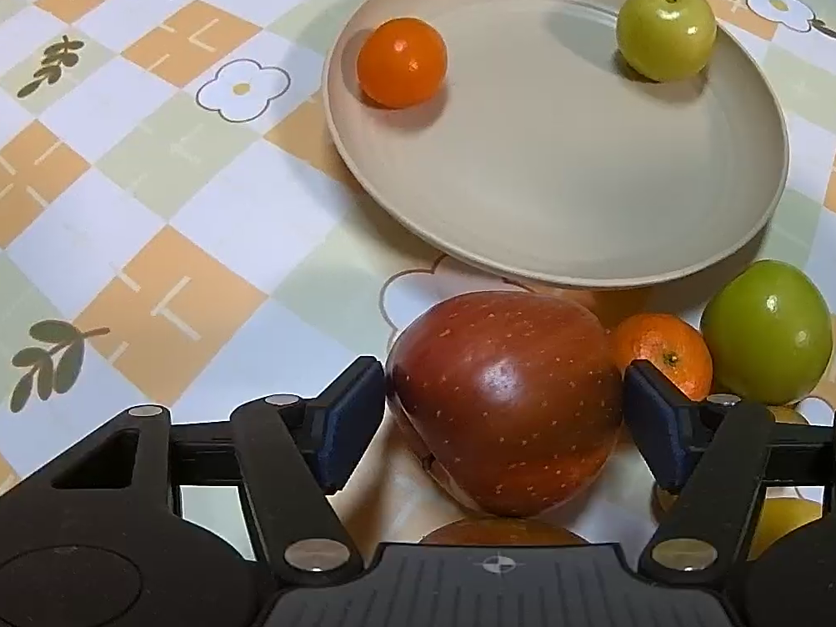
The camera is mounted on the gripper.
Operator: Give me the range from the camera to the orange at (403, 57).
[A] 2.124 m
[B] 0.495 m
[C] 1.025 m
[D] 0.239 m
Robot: [D] 0.239 m
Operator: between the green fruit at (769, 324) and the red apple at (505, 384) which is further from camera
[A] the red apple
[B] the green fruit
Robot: [B] the green fruit
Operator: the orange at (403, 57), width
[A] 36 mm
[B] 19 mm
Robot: [A] 36 mm
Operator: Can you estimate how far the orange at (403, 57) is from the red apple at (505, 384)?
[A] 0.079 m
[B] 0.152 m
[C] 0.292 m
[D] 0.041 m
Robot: [B] 0.152 m
